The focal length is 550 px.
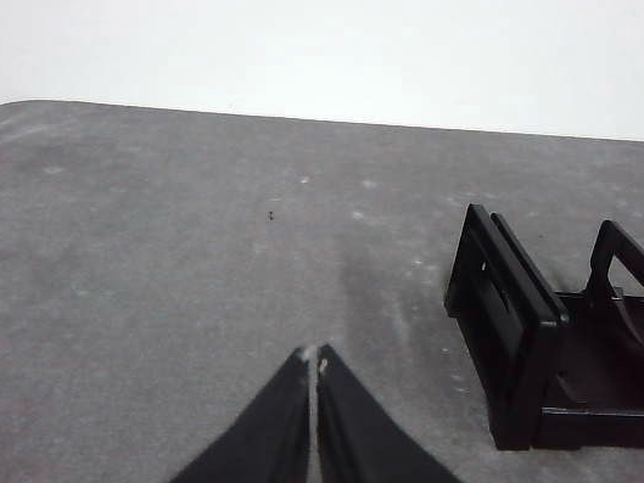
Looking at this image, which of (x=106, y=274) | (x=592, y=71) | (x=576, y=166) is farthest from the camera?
(x=592, y=71)

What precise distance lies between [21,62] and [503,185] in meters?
0.60

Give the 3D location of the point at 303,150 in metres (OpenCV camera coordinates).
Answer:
(-0.021, -0.104, 0.629)

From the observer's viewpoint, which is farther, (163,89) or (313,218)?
(163,89)

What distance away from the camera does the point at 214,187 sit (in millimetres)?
524

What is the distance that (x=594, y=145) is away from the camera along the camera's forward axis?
0.72 m

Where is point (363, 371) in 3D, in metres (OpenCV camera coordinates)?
(0.024, 0.075, 0.321)

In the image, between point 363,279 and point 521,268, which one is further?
point 363,279

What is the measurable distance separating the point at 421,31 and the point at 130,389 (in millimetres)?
550

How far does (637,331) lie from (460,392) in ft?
0.40

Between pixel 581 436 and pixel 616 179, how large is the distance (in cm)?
42.3

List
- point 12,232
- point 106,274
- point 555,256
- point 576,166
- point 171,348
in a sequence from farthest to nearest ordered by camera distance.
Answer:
point 576,166
point 555,256
point 12,232
point 106,274
point 171,348

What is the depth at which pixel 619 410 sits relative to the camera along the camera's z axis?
0.28 m

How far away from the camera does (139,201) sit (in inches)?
19.16

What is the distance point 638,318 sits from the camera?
13.94 inches

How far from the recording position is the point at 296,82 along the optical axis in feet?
2.30

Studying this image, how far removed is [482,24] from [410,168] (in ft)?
0.70

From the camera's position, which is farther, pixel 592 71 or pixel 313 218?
pixel 592 71

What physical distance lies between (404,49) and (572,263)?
358 mm

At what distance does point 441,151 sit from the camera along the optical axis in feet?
2.16

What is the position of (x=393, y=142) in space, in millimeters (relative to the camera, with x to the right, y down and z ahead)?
(87, -120, 672)

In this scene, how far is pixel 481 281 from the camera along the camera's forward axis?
330mm

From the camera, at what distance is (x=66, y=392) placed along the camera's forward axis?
290 millimetres
